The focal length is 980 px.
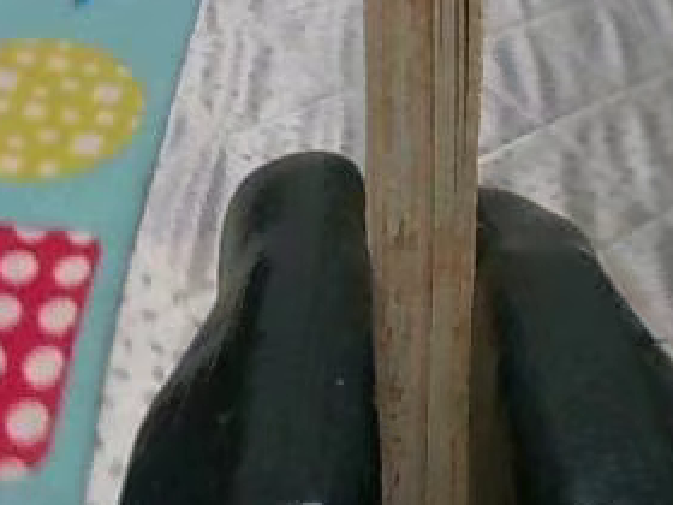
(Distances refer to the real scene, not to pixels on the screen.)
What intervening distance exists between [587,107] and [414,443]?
2.169 feet

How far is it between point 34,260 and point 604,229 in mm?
341

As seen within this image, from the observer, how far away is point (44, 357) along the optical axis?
1.542 feet

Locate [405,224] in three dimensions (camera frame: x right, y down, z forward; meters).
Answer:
(0.005, -0.002, 0.074)

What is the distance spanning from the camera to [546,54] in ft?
2.42

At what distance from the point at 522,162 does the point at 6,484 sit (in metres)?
0.38

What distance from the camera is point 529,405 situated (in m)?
0.07

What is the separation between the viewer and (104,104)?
605 mm

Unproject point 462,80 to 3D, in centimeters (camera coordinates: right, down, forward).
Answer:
(1.0, -1.3, 7.4)

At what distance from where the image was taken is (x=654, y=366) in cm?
6.8

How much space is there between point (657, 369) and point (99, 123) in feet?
1.83

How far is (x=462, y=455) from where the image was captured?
0.08m

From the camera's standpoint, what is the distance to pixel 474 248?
0.246 feet

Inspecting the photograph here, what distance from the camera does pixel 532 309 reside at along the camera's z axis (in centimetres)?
7.0

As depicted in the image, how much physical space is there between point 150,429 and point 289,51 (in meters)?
0.63

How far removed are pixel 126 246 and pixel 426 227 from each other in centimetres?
46.8

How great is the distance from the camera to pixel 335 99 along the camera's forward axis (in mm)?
651

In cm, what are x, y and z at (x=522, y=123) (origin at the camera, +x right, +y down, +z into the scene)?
(12.9, -9.0, 67.2)
